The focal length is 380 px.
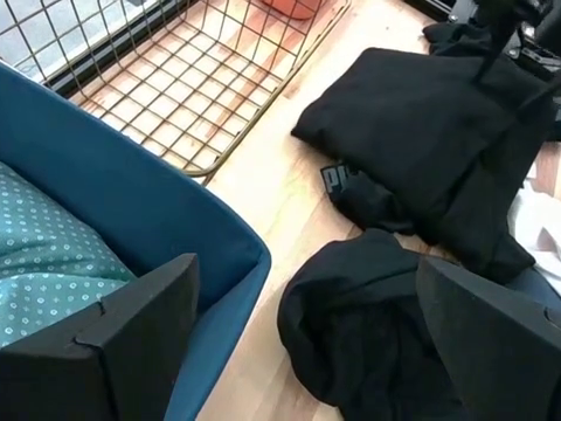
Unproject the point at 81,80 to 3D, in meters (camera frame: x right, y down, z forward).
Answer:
(-0.210, -0.137, 0.394)

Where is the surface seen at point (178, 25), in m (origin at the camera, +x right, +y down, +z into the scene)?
(-0.130, -0.234, 0.476)

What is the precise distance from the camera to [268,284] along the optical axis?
0.355m

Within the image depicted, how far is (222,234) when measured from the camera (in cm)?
23.8

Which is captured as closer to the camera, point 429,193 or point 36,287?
point 36,287

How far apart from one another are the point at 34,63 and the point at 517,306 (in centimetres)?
45.5

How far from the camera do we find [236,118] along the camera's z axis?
0.433 meters

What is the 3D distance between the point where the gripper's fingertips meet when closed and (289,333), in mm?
182

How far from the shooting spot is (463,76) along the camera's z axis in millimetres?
494

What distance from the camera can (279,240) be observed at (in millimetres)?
379

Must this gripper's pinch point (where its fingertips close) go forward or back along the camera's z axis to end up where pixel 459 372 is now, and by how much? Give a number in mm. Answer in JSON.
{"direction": "back", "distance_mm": 23}

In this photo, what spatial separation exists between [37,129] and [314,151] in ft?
0.919

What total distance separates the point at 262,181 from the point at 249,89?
130 mm

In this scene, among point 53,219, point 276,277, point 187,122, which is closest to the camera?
point 53,219

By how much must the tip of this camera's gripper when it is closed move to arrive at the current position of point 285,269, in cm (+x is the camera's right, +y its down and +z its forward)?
(-0.4, 3.7, 25.7)

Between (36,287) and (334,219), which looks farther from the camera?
(334,219)

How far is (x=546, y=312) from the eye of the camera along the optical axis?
0.237 feet

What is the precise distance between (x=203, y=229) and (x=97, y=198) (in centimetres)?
9.0

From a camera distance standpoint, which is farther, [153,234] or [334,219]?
[334,219]

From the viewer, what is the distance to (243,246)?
0.762ft

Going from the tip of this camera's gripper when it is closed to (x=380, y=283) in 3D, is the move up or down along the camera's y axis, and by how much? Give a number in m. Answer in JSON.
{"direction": "down", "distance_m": 0.036}

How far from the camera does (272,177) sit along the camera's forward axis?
411 mm

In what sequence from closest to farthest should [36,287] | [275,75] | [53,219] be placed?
[36,287] → [53,219] → [275,75]

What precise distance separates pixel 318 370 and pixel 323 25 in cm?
48.0

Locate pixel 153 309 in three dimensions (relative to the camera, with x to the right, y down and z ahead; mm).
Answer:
(-26, 20, 75)

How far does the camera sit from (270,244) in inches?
14.74

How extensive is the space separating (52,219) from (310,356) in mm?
210
